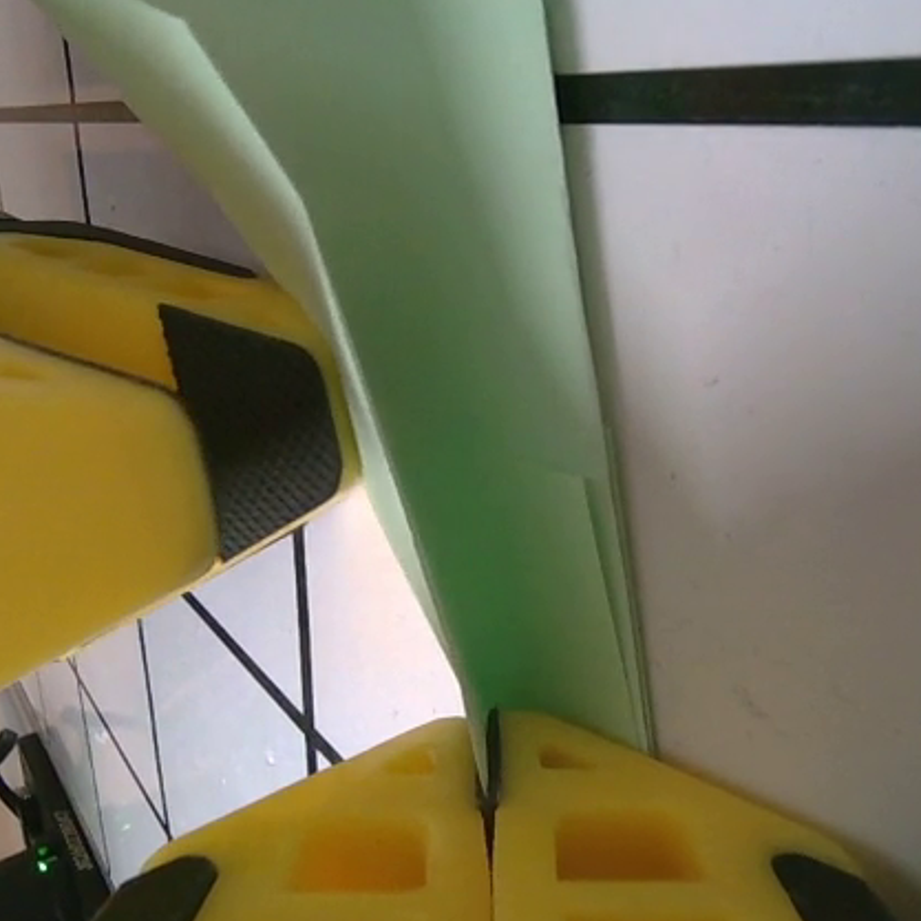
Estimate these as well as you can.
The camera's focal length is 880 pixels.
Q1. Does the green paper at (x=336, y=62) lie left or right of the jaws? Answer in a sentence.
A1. From the hand's current position, the green paper at (x=336, y=62) is to the left.

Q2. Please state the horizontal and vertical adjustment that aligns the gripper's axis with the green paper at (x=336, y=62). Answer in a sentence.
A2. In gripper coordinates, pointing the fingers straight at the green paper at (x=336, y=62) calls for a shift of 0.5 inches to the left and 2.7 inches up.

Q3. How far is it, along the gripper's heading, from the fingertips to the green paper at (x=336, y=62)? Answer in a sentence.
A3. The forward distance from the fingertips along the gripper's pointing direction to the green paper at (x=336, y=62) is 0.4 inches.

